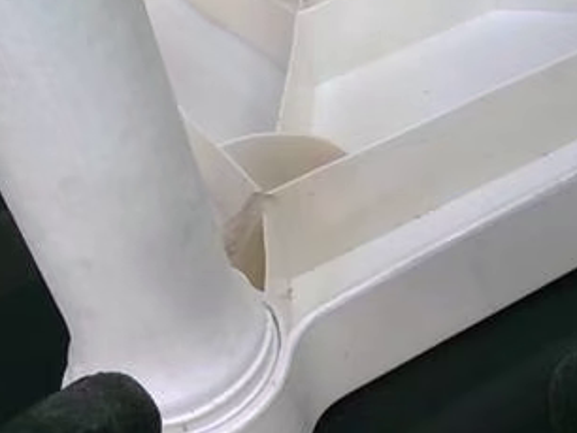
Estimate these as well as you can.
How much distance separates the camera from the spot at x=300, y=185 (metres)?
About 0.24 metres.
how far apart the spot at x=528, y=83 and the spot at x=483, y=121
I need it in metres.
About 0.02 metres.
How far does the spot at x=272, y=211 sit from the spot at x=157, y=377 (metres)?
About 0.08 metres.
